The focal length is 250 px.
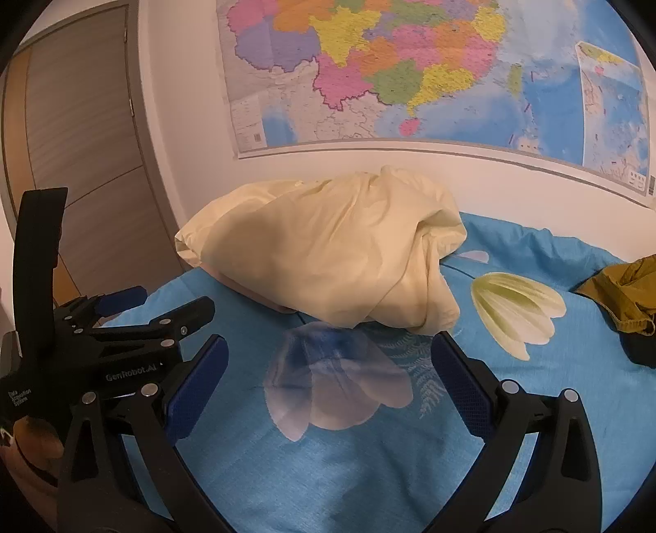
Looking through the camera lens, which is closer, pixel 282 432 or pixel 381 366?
pixel 282 432

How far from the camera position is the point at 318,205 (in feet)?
0.915

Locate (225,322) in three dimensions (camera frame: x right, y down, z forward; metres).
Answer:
(-0.132, 0.073, 0.293)

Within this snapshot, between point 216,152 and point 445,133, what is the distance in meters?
0.709

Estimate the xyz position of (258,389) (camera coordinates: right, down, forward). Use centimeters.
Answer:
(-6.6, 11.6, 20.6)

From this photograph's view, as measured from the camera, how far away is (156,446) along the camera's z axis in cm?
3.9

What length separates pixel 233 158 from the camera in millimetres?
668

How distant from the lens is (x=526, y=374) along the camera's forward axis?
0.154 metres

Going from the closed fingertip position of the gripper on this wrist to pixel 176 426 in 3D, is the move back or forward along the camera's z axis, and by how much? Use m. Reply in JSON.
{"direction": "back", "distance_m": 0.073}

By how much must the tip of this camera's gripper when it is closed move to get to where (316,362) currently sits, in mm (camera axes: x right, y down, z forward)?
(-13, 56, 96)

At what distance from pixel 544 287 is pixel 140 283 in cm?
166.0

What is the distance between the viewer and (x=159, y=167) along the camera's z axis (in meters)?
1.066

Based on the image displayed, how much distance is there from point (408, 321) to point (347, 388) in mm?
77

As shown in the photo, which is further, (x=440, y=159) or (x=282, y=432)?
(x=440, y=159)

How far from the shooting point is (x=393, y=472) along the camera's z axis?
0.416 feet

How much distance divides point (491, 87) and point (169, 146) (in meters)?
1.296

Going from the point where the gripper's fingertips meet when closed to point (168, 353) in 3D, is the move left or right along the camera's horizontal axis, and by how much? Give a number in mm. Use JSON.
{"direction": "left", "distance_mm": 70}

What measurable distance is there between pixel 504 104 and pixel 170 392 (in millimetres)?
413

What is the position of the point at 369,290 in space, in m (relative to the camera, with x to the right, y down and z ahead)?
(0.032, 0.020, 0.199)

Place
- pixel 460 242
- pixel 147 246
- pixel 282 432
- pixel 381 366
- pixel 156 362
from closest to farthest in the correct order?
1. pixel 156 362
2. pixel 282 432
3. pixel 381 366
4. pixel 460 242
5. pixel 147 246

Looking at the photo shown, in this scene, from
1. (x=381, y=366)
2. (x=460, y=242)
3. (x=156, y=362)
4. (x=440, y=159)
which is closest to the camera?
(x=156, y=362)

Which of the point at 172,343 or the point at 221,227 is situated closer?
the point at 172,343

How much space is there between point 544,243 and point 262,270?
0.372 meters

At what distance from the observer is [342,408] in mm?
181

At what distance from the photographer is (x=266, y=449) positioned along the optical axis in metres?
0.156

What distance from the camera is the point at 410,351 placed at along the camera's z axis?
212 mm

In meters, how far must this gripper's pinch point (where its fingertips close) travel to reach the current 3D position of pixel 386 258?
0.091
